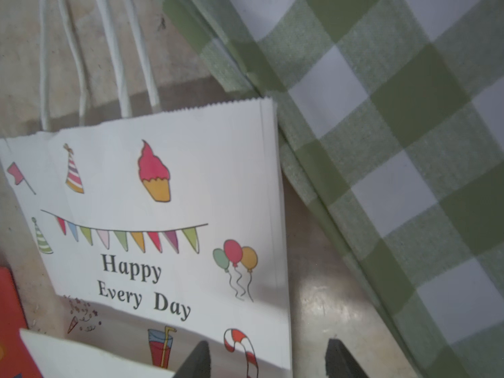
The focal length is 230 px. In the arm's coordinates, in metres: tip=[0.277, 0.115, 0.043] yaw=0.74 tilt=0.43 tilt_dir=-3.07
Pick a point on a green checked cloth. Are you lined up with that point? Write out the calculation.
Green checked cloth: at (442, 176)
Spot straight below the gripper: (287, 313)
Offset right in the image: about 0.057 m
Offset up in the image: about 0.066 m
Image right, in the arm's axes = (cos(yaw), sin(yaw)) = (cos(0.74), sin(0.74)) = (0.738, 0.674)
Image up, in the arm's axes = (-sin(yaw), cos(yaw)) = (-0.674, 0.738)
Move = offset right * image right + offset up * image up = 0.057 * (0.738, 0.674) + 0.066 * (-0.674, 0.738) = (-0.002, 0.087) m
Goal = tip + move = (0.277, 0.115) + (-0.002, 0.087) = (0.275, 0.202) m
Length of the move = sqrt((-0.002)^2 + 0.087^2) = 0.087 m
Lined up (within 0.02 m)? 0.087 >= 0.02, so no
